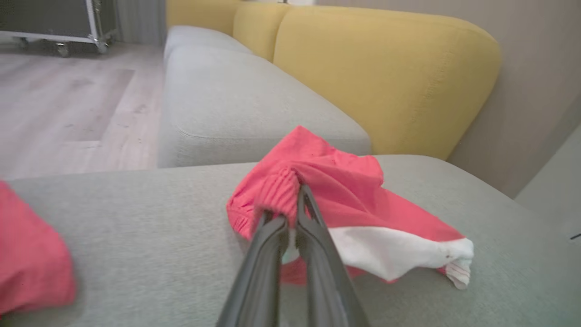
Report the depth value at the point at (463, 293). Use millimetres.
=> About 201 mm.
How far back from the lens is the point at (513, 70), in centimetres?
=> About 62.6 cm.
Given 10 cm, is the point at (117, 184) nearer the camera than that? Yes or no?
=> No.
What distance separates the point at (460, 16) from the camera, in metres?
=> About 0.738 m.
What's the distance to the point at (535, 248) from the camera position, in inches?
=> About 11.6 in.
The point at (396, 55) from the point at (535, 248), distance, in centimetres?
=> About 56.4 cm.
